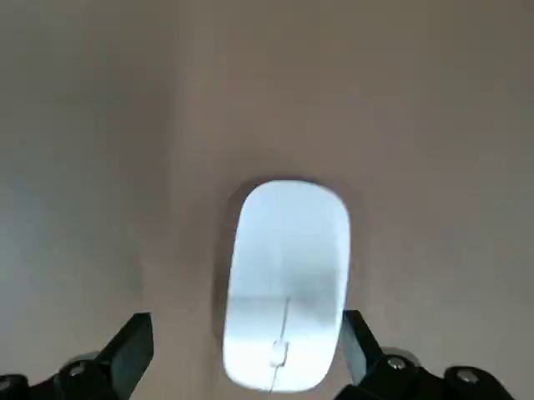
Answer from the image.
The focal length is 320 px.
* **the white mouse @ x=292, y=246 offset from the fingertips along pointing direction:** 0.013 metres
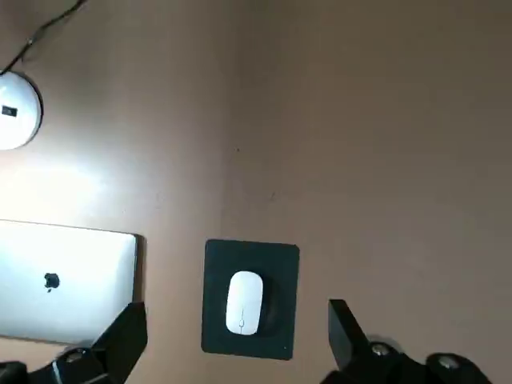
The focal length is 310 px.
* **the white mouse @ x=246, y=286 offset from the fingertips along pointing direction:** 0.357 metres
